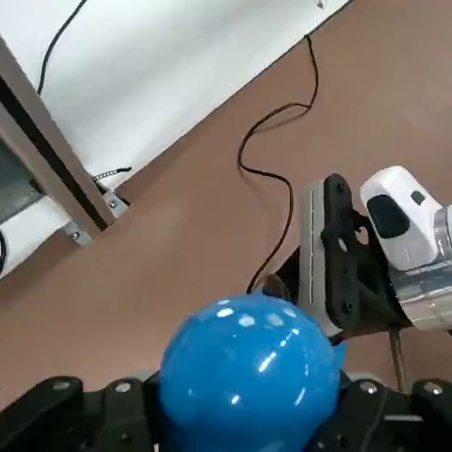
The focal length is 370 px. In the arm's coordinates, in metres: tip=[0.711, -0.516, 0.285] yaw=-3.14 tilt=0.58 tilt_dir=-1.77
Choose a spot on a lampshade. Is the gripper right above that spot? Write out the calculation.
Lampshade: at (250, 368)
Where the gripper would land: (259, 349)
Gap right in the picture ≈ -0.006 m
Gap up in the picture ≈ -0.013 m
Picture right, in the arm's axes = (cos(yaw), sin(yaw)) = (cos(-3.14), sin(-3.14)) = (-1.000, -0.002)
Picture up, in the arm's axes = (-sin(yaw), cos(yaw)) = (0.002, -1.000)
Move = gap right * picture right + gap up * picture up = -0.006 * (-1.000, -0.002) + (-0.013) * (0.002, -1.000) = (0.006, 0.013) m
Target = tip + move = (0.711, -0.516) + (0.006, 0.013) = (0.717, -0.503) m
Length of the move = sqrt(0.006^2 + 0.013^2) = 0.014 m
Lined up (within 0.02 m)? 0.014 < 0.02, so yes
